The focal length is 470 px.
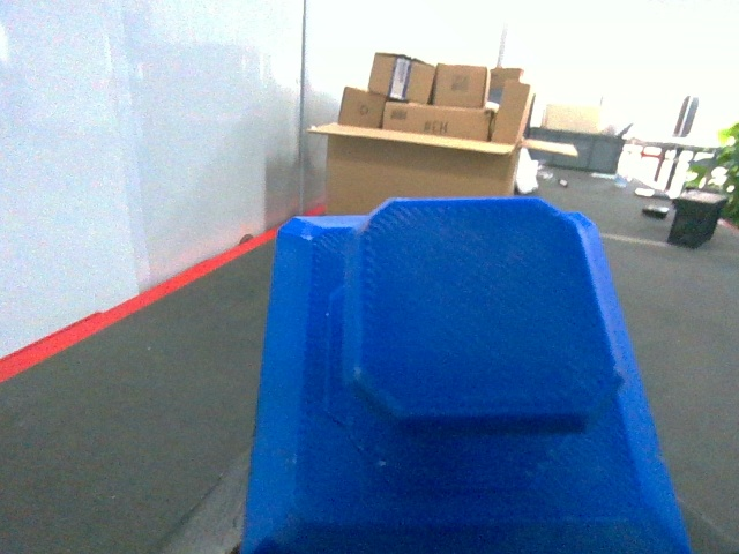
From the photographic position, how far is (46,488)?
404 millimetres

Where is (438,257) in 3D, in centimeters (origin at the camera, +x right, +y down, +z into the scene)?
(0.8, -0.4, 6.3)

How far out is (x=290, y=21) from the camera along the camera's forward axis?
1056mm

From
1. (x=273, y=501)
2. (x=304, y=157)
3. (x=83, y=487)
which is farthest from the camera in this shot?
(x=304, y=157)

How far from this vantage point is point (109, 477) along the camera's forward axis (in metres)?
0.421

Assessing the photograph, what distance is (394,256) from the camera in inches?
2.45

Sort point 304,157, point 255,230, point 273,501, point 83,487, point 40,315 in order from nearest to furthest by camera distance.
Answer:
point 273,501, point 83,487, point 40,315, point 255,230, point 304,157

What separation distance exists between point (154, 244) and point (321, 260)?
829 mm

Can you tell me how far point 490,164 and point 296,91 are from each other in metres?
0.512

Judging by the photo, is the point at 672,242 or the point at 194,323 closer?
the point at 194,323

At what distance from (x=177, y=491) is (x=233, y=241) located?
2.267 ft

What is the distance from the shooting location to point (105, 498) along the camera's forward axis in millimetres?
401

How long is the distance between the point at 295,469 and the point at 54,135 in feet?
2.344

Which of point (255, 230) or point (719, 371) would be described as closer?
point (719, 371)

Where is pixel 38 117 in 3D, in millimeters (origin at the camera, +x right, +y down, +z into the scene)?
(-426, -214, 578)

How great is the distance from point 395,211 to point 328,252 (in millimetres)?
12

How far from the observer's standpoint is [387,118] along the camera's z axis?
45.39 inches

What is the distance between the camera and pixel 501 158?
3.481 feet

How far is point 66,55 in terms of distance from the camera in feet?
1.947

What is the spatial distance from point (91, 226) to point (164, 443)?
38.5 centimetres

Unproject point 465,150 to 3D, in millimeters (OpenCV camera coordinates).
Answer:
(195, -319, 1079)

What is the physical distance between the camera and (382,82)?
1129mm

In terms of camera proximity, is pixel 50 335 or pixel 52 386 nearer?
pixel 52 386
